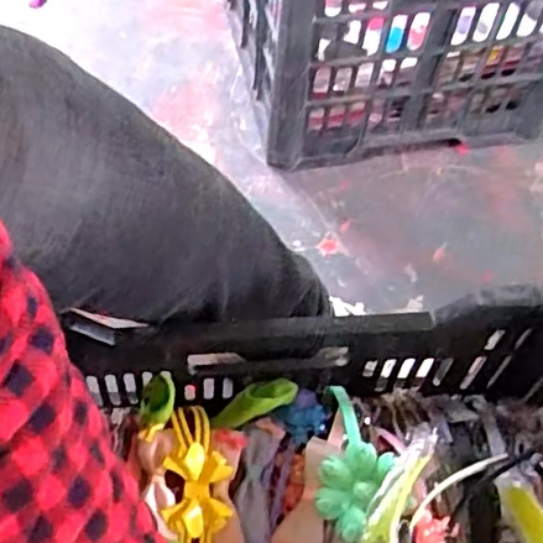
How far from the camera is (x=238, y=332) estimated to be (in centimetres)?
46.7

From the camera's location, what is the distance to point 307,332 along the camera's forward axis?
18.56 inches

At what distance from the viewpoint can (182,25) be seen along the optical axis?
3.291ft

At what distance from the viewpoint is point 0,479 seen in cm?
23.0

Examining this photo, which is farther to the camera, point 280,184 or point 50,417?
point 280,184

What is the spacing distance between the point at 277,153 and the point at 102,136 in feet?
1.65

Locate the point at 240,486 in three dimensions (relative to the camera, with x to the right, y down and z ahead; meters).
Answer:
(-0.022, 0.144, 0.473)

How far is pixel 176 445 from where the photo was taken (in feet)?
1.49

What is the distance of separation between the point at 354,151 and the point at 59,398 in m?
0.67

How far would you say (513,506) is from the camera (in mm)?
460

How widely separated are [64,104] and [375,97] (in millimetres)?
564

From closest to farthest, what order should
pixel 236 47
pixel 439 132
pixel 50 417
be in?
pixel 50 417
pixel 439 132
pixel 236 47

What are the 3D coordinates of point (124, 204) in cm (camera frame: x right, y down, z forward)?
(-7.6, -3.4, 35.9)

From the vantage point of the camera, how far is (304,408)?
519 mm

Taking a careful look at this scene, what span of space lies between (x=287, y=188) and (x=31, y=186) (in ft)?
1.82

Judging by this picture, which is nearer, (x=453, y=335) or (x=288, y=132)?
(x=453, y=335)

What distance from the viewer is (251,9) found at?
0.91 metres

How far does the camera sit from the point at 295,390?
0.49 m

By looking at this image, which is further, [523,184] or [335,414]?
[523,184]

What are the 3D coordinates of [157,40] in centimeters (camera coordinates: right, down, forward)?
(-16.0, -32.1, 98.7)

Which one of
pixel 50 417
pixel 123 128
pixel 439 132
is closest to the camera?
pixel 50 417

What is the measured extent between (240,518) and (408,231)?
0.43 m

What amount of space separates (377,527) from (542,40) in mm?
582
